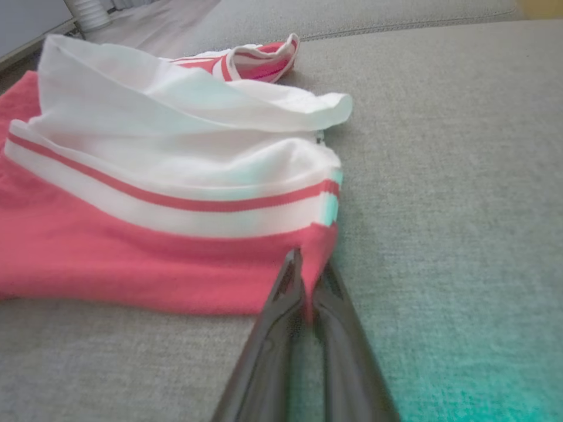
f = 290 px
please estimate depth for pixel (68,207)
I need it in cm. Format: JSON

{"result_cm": 12.2}

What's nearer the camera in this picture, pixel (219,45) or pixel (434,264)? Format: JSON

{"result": "pixel (434,264)"}

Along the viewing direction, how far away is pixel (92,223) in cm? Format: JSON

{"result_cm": 11.5}

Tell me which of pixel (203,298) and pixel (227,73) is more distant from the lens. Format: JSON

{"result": "pixel (227,73)"}

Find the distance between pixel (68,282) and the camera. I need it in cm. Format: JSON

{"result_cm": 10.2}

